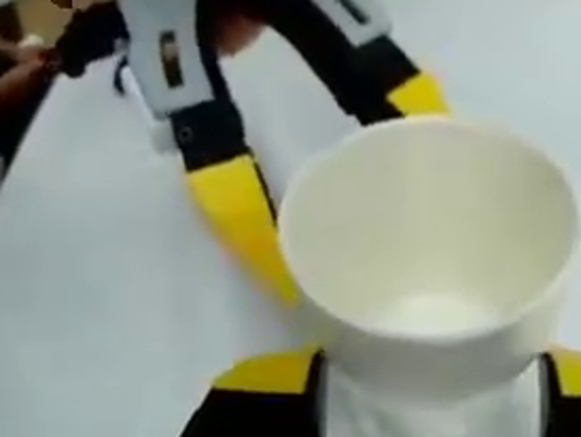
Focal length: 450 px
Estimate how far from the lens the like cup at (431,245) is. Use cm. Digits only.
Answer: 13.2
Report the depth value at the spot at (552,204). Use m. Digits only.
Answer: 0.096
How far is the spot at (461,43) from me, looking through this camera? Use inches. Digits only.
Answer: 15.3
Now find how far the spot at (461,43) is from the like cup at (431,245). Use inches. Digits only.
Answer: 13.1
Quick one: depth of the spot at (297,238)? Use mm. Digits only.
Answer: 111
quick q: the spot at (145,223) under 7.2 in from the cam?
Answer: no
